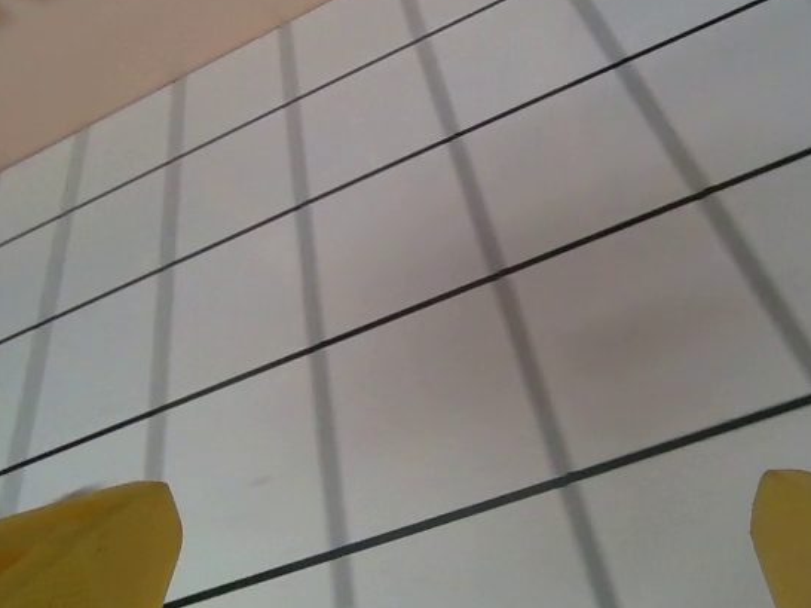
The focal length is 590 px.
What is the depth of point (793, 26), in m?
0.291
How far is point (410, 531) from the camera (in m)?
0.238
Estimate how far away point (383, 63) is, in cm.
39.4
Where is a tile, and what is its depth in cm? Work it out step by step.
Pixel: (658, 347)
Edge pixels: (543, 369), (754, 297)
Size in the image = sqrt((754 - 543)^2 + (369 - 297)^2) = 223 px
Real size: about 9.0 cm
Depth = focal length * real size / size in the image = 590 * 9.0 / 223 = 23.8 cm
